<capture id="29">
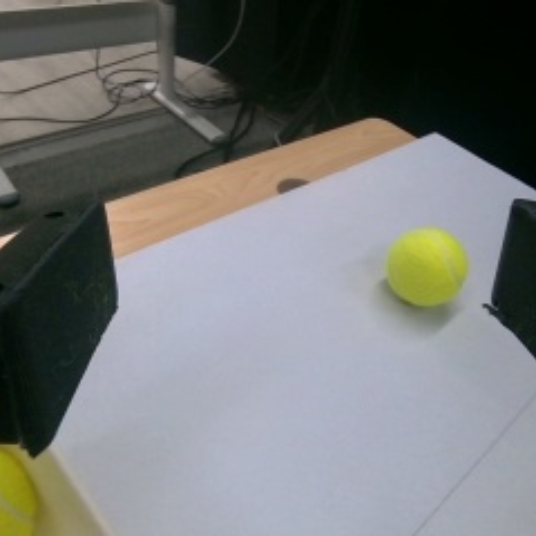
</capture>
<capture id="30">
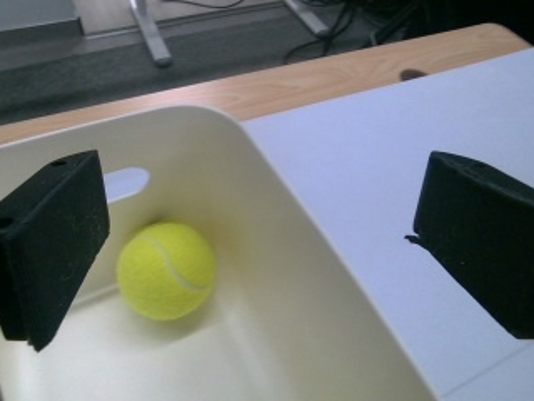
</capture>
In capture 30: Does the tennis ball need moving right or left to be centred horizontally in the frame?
right
